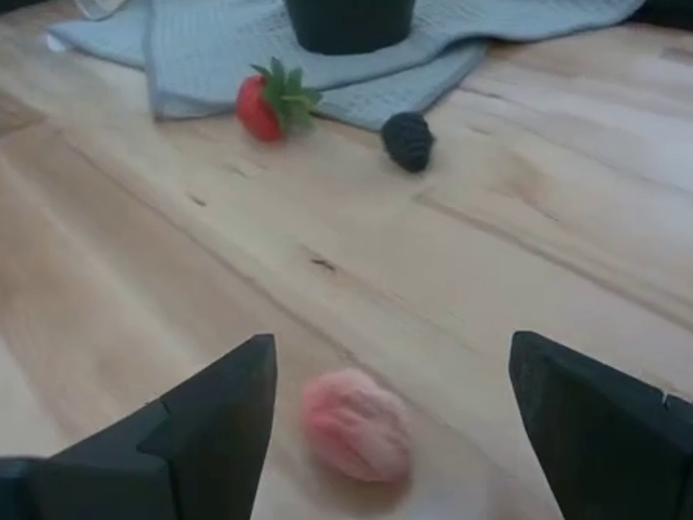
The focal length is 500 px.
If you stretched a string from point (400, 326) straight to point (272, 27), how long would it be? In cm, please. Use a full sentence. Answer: The 3D distance between point (400, 326) and point (272, 27) comes to 29.7 centimeters.
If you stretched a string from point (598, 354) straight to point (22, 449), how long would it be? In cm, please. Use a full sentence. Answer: The 3D distance between point (598, 354) and point (22, 449) comes to 17.5 centimeters.
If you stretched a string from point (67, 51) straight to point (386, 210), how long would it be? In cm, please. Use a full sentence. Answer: The 3D distance between point (67, 51) and point (386, 210) comes to 33.3 centimeters.
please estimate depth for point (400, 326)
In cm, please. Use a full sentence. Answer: The estimated depth of point (400, 326) from the camera is 16.7 centimeters.
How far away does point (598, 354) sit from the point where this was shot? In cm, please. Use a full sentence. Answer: From where the picture was taken, point (598, 354) is about 15.2 centimeters away.
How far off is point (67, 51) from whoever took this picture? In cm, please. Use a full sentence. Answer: The depth of point (67, 51) is 39.6 centimeters.
